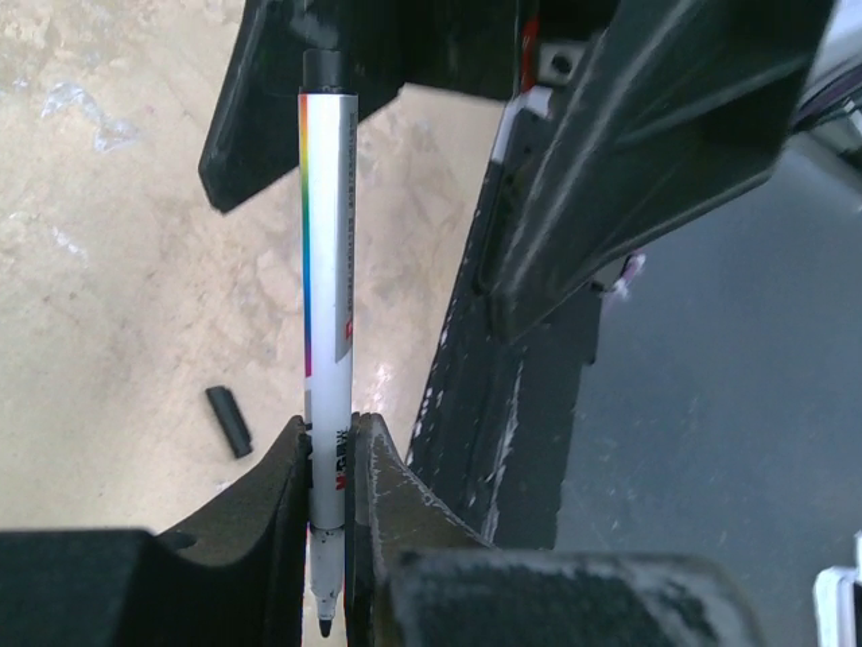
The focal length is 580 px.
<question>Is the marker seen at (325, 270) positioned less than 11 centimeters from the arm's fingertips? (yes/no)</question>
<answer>yes</answer>
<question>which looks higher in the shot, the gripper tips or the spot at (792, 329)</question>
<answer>In the shot, the spot at (792, 329) appears higher than the gripper tips.</answer>
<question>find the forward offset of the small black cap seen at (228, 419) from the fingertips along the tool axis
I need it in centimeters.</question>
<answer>9 centimeters along the approach axis.</answer>
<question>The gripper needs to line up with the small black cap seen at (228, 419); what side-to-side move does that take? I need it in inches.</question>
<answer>Should be 3 inches to the left.</answer>
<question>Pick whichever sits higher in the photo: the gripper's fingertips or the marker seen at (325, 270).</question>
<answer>In the photo, the marker seen at (325, 270) appears higher than the gripper's fingertips.</answer>
